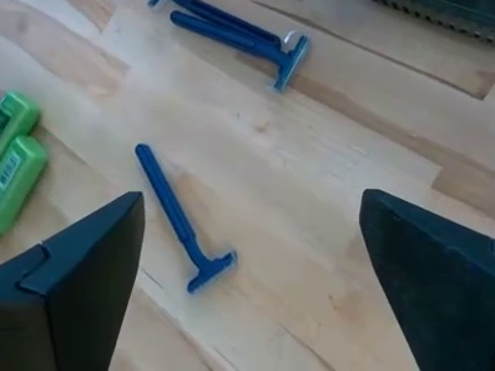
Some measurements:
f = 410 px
Distance-wise, which is closer to the fingertips: the black basket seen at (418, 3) or the green bottle seen at (19, 170)? Answer: the black basket
